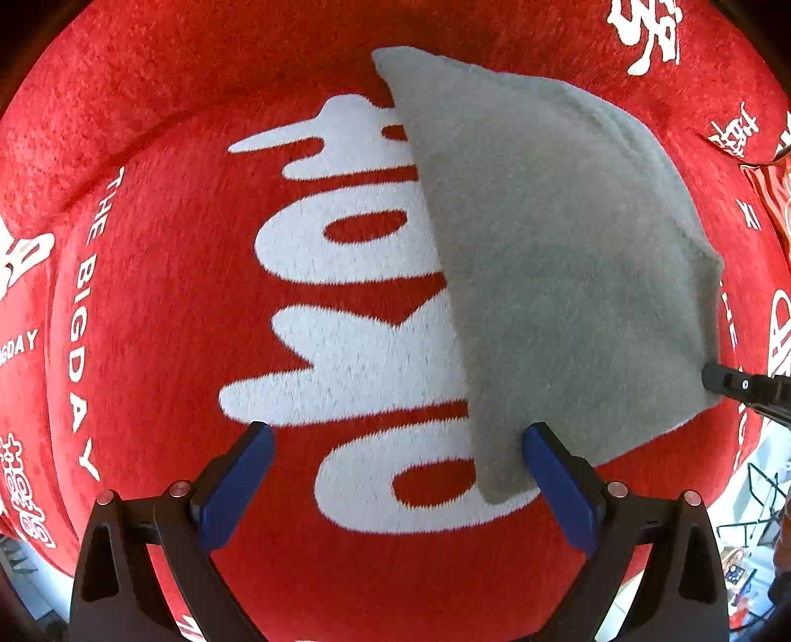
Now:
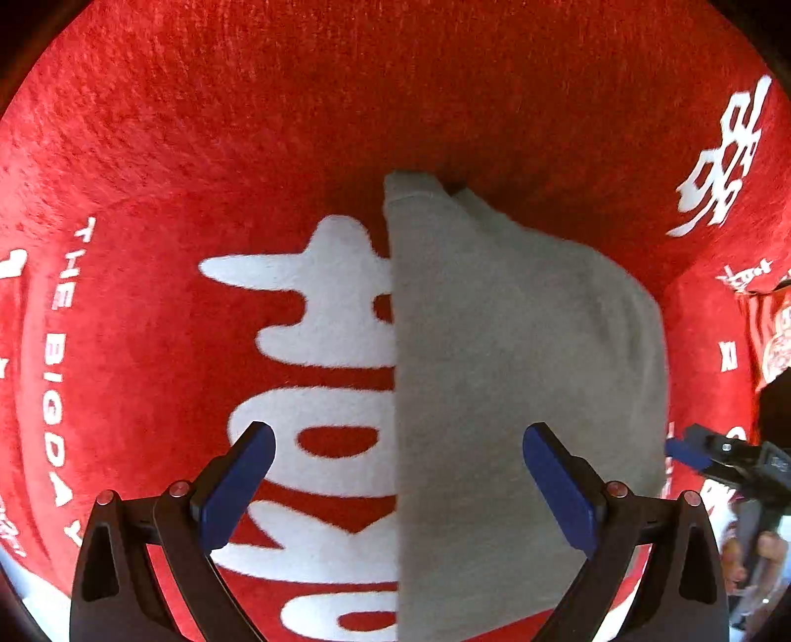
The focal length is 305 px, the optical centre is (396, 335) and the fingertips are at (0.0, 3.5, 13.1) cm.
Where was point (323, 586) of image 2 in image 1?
[367, 421]
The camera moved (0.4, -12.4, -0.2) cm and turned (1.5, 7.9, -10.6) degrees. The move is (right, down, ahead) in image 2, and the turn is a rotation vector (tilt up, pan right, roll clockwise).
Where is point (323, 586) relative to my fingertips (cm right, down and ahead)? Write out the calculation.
In image 1: (367, 421)
Lens distortion: too large to triangulate
Depth ~ 14.2 cm
Right of the camera ~ -4.7 cm
Down from the camera ~ 16.2 cm
From the fingertips = (right, down, depth) - fingertips = (-4.7, 16.2, 14.2) - (0.0, 3.5, 13.1) = (-4.7, 12.7, 1.1) cm
If I closed now, would that point be between the fingertips? no
